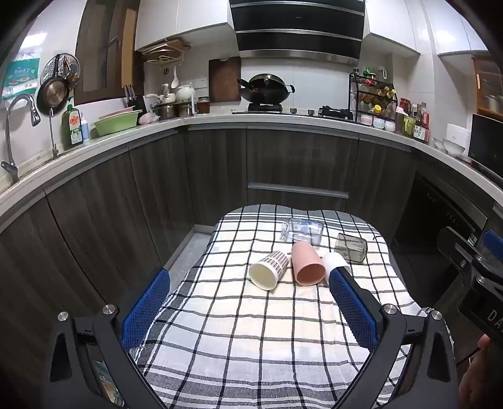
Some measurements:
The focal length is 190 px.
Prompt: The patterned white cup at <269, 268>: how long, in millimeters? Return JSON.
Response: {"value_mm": 100}

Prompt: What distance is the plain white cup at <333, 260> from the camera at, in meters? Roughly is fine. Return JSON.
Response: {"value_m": 0.42}

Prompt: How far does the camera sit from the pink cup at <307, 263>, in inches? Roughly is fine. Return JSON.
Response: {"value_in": 16}

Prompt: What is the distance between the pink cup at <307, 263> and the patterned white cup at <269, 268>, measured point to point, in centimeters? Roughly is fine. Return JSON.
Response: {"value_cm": 9}

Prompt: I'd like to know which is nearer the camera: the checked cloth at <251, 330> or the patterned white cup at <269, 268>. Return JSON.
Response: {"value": "checked cloth"}

